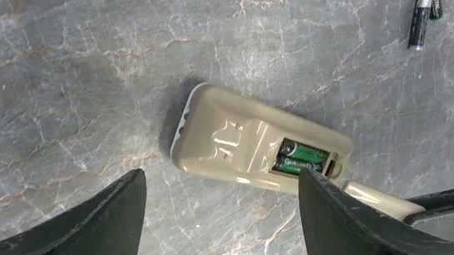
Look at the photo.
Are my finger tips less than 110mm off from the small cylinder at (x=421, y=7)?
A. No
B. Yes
A
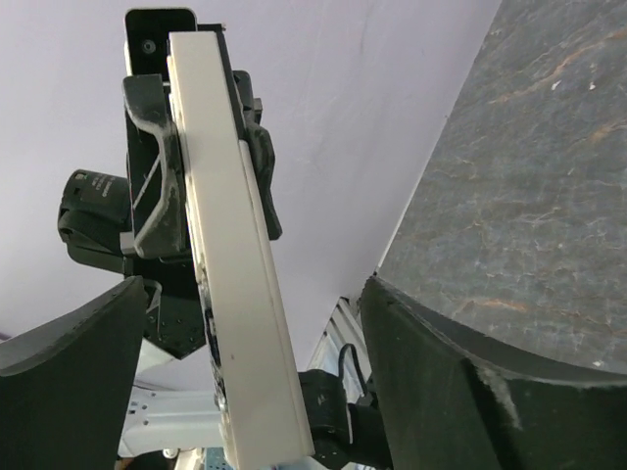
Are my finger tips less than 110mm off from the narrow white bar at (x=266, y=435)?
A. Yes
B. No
A
